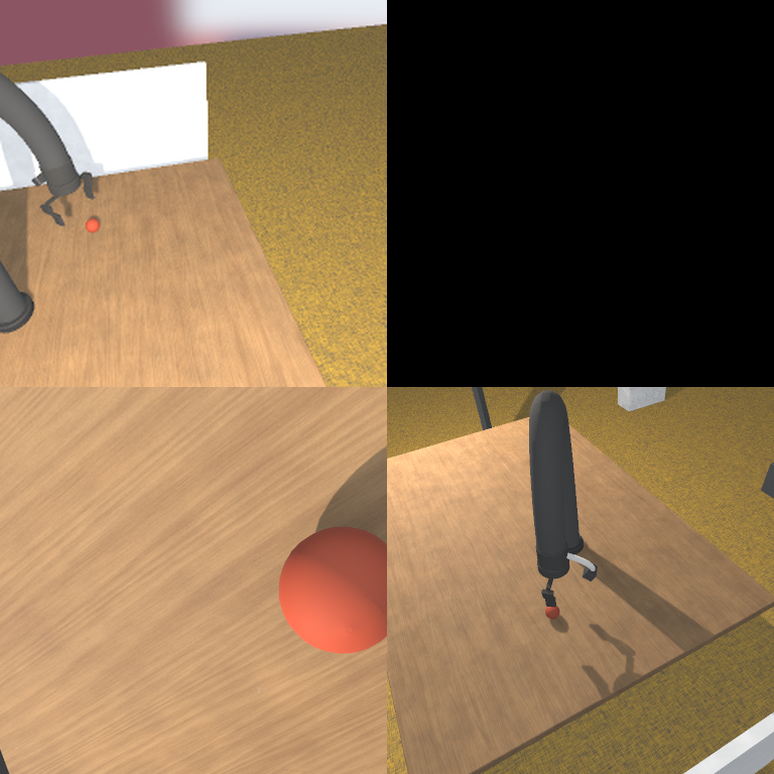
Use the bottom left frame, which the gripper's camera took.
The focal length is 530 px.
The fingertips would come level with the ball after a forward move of 55 mm.
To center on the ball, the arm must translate right.
